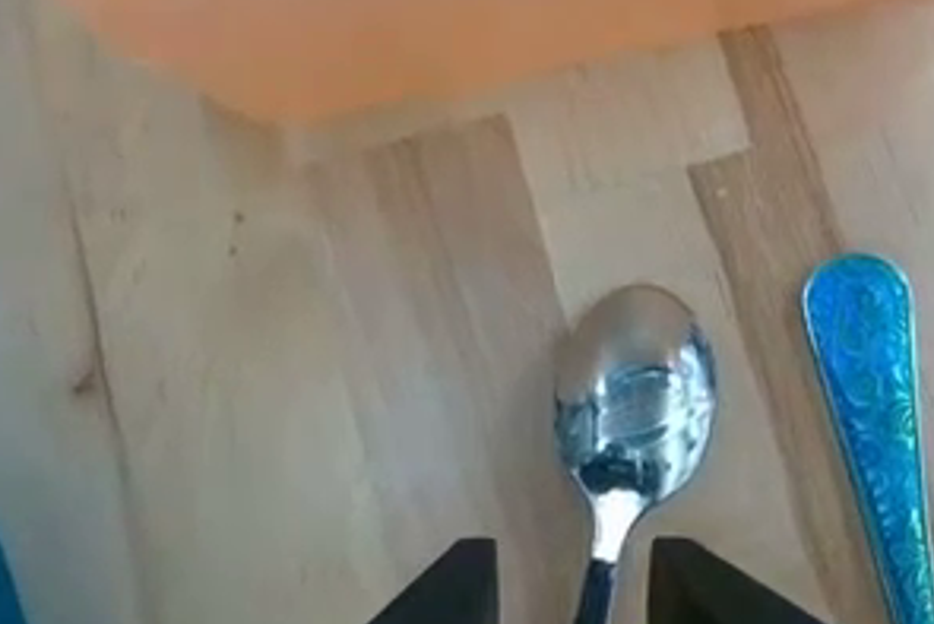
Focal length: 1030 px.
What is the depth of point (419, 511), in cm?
19.5
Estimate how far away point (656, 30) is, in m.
0.192
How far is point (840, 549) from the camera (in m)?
0.192
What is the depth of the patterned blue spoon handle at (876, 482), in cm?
19.1
